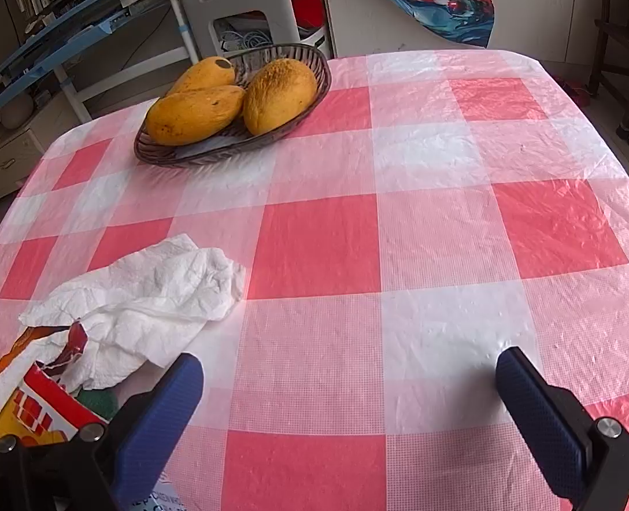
camera depth of the spot at 163,166 - 8.6in
the white tissue @ 147,297 camera range - 6.0in
est. distance the white tissue @ 147,297 to the spot at 114,52 - 57.4in
direct distance the spot at 555,159–the spot at 282,25 - 35.2in
direct distance the spot at 256,364–the spot at 453,497 - 3.3in
the spot at 282,25 depth (from camera) - 31.9in
